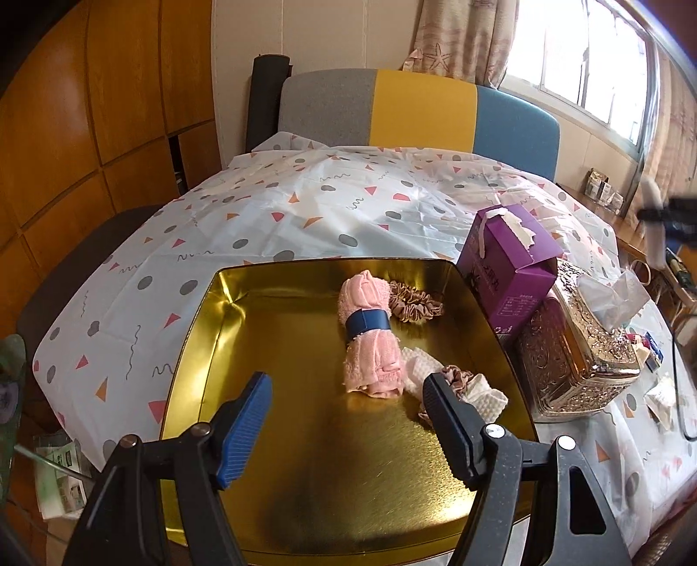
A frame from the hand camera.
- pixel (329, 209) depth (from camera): 446mm
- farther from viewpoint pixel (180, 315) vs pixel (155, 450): pixel (180, 315)
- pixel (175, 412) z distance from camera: 169mm
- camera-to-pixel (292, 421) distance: 212mm
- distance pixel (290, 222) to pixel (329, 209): 71mm
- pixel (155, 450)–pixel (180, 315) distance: 284mm
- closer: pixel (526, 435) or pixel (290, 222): pixel (526, 435)
